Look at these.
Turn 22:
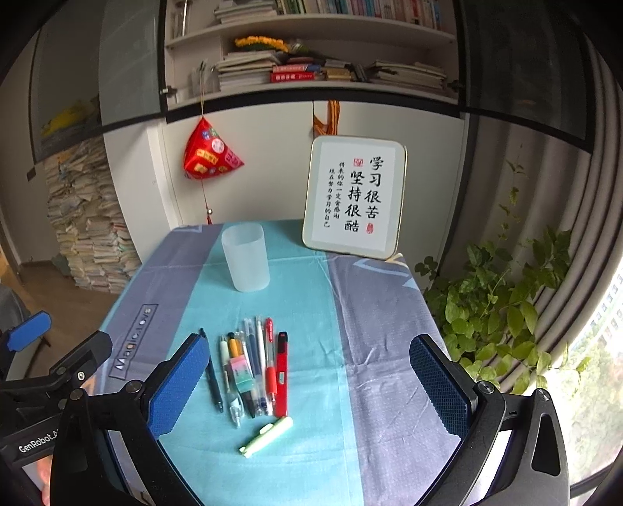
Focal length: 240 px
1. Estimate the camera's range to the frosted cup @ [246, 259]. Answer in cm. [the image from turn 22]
around 36 centimetres
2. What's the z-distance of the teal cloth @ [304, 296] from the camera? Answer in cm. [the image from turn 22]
around 39 centimetres
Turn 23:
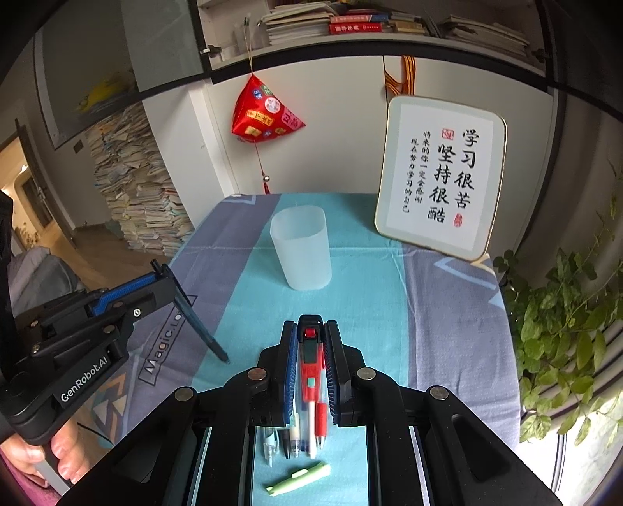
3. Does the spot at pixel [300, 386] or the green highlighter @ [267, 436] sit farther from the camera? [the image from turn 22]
the spot at pixel [300, 386]
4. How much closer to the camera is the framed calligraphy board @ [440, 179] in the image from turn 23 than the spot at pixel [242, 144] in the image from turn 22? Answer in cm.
37 centimetres
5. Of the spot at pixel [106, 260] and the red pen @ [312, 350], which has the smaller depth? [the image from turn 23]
the red pen @ [312, 350]
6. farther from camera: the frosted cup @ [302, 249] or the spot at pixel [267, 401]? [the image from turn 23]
the frosted cup @ [302, 249]
